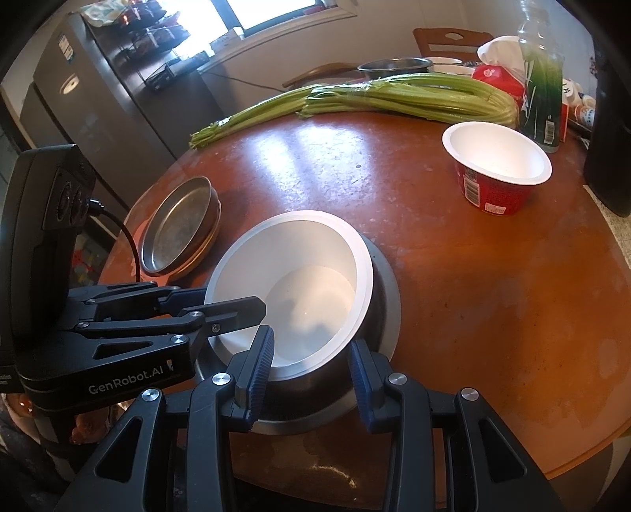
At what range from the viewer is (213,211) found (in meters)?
0.246

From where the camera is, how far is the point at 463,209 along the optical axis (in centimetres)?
18.9

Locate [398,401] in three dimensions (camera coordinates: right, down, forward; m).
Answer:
(0.029, 0.045, 0.070)

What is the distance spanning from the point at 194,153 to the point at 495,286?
731mm

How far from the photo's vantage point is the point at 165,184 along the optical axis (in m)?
0.524

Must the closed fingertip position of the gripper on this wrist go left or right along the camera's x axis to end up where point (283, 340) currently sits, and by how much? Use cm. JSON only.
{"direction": "left", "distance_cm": 2.0}

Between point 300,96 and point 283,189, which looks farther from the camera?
point 300,96

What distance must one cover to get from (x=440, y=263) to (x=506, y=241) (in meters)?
0.068

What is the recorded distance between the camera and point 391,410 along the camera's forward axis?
67 mm

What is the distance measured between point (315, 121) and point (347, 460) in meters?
0.491

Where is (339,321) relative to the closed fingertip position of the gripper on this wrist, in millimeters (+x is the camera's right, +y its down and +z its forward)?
(17, -3, 23)

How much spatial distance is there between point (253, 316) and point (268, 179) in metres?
0.240

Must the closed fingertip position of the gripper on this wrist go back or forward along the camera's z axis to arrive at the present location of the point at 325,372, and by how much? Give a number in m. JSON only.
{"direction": "back", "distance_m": 0.021}

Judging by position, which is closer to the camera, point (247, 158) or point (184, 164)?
point (247, 158)

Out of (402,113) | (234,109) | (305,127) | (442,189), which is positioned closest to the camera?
(442,189)

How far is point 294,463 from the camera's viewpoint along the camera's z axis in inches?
4.91

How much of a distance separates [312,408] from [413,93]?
0.393m

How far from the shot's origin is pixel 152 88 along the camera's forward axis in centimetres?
66.2

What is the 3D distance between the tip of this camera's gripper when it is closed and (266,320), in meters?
0.055

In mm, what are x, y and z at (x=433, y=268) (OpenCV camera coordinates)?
(93, -1, 170)

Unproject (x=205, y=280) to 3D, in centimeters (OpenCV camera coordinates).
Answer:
(-11.8, 1.3, 25.1)

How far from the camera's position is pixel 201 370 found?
13.7cm

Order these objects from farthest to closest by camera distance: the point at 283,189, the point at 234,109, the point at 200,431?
1. the point at 234,109
2. the point at 283,189
3. the point at 200,431

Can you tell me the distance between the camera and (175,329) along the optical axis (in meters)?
0.095

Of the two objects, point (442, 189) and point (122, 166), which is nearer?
point (442, 189)

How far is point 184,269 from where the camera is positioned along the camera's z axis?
9.17 inches

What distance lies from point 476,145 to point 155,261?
1.325 feet
